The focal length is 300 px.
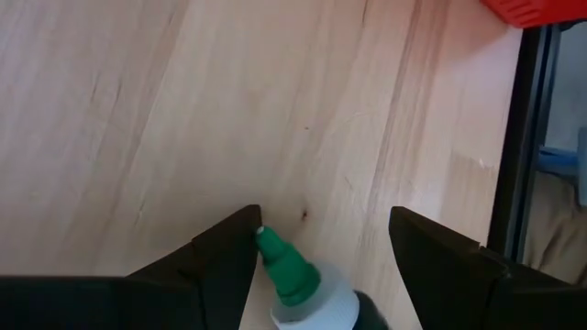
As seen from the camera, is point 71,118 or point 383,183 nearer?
point 71,118

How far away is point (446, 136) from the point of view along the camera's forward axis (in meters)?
0.164

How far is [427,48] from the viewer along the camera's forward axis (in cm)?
15.9

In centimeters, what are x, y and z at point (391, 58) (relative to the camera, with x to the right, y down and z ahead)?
(4.7, -5.4, 14.7)

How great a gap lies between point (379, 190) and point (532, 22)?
0.475ft

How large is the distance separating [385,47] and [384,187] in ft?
0.226

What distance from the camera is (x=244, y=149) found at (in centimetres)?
11.3

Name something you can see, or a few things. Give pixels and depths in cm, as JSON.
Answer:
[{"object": "green bottle", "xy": [307, 293], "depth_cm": 10.0}]

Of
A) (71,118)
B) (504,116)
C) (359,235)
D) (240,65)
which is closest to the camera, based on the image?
(71,118)

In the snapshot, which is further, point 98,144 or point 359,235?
point 359,235

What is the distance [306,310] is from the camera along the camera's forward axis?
0.097 meters

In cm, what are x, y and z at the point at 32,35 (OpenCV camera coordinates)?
(-7.6, -3.8, 8.5)

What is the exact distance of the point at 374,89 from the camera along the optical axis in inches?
5.57

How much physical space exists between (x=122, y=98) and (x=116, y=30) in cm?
2.2

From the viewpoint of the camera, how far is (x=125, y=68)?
0.096 meters

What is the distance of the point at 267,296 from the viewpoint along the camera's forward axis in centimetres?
11.6

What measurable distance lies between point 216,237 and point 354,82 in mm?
95

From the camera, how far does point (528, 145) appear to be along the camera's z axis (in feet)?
0.634
